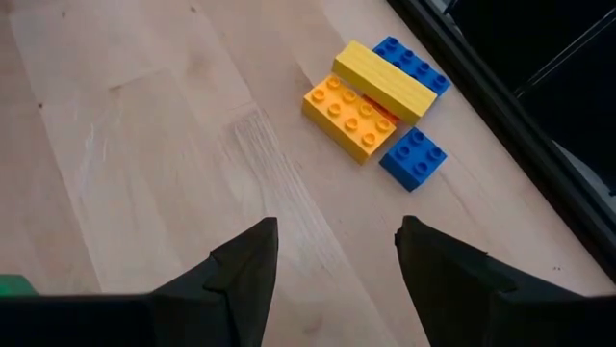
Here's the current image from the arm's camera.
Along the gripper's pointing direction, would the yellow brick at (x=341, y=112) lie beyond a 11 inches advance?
No.
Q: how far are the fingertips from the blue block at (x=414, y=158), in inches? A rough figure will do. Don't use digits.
Five inches.
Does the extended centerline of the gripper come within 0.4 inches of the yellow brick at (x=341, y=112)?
No.
